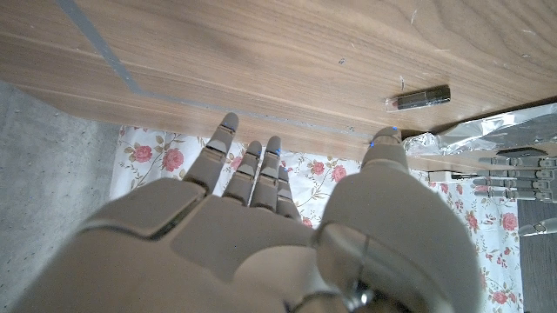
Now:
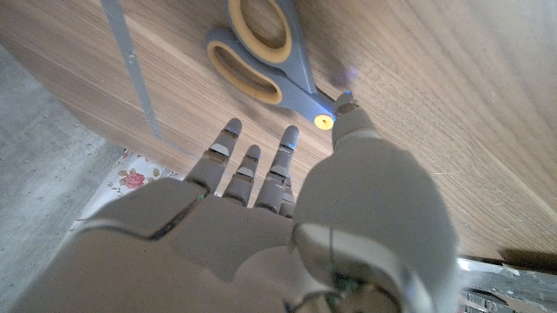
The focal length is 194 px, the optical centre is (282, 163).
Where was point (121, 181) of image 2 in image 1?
[130, 158]
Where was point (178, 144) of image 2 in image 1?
[164, 92]
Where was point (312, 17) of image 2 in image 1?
out of view
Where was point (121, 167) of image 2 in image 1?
[124, 145]
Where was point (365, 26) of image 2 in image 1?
out of view
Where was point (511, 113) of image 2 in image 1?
out of view
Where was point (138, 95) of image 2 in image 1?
[83, 30]
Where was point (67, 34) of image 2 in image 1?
out of view
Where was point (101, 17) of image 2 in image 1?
out of view
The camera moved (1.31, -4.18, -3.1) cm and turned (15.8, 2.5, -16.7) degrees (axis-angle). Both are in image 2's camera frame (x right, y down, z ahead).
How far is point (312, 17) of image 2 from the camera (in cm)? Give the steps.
Match in image 1: out of view, so can't triangulate
Depth ≈ 11.3 cm
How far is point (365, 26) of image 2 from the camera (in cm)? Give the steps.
Match in image 1: out of view, so can't triangulate
Depth ≈ 10.7 cm
